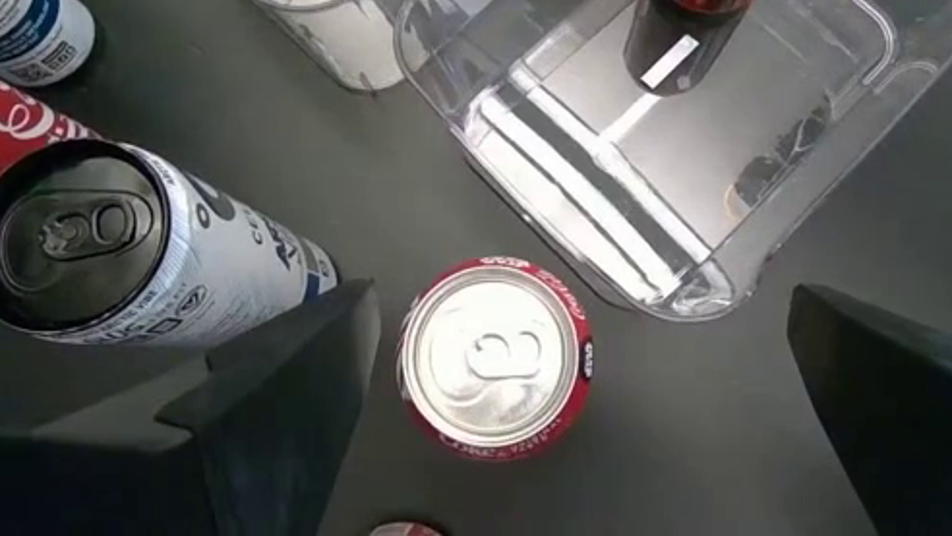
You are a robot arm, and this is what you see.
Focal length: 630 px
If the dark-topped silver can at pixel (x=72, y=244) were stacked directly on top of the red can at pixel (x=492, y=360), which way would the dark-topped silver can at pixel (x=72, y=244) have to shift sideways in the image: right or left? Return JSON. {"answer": "right"}
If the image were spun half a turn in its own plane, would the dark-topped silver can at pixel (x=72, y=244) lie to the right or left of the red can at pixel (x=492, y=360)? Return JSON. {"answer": "right"}
